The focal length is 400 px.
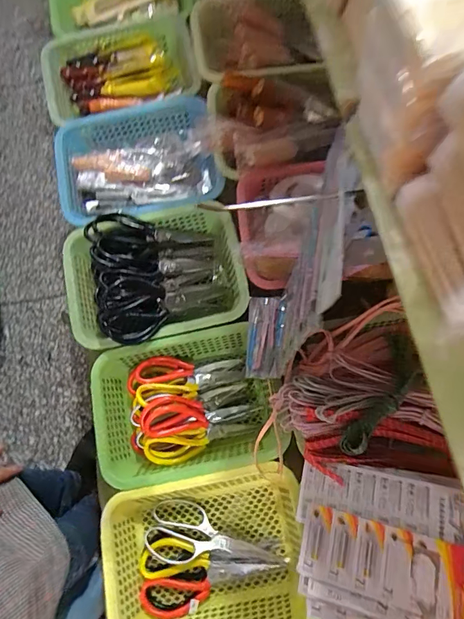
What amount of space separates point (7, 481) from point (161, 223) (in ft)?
1.58

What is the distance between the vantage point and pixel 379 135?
0.711 feet

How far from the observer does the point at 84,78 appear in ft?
2.68

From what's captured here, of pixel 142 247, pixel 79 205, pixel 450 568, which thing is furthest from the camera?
pixel 79 205

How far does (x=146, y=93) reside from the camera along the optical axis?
2.731ft

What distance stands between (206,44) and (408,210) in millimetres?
822

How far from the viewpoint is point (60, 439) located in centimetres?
105.1

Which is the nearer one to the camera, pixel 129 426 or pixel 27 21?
pixel 129 426

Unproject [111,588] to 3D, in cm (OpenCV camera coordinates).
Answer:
(-17.5, 40.3, 57.1)

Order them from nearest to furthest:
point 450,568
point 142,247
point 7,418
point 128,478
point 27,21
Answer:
point 450,568 → point 128,478 → point 142,247 → point 7,418 → point 27,21

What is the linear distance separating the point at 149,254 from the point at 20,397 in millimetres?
689

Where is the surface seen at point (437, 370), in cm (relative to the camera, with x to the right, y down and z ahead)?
(10.5, 3.1, 20.2)

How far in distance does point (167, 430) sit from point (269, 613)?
0.30 m

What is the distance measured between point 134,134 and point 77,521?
78.4 cm

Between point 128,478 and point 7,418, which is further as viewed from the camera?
point 7,418

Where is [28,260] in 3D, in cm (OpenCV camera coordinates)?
(-62.3, -14.9, 120.8)

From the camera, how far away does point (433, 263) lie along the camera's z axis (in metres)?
0.20

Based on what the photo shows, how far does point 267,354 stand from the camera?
0.63 meters

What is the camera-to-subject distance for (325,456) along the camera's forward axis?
0.57m

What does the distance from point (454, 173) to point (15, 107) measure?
1527 mm

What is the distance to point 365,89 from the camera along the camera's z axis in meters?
0.23

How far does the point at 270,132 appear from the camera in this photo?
0.67m

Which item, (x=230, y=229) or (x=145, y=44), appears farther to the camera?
(x=145, y=44)
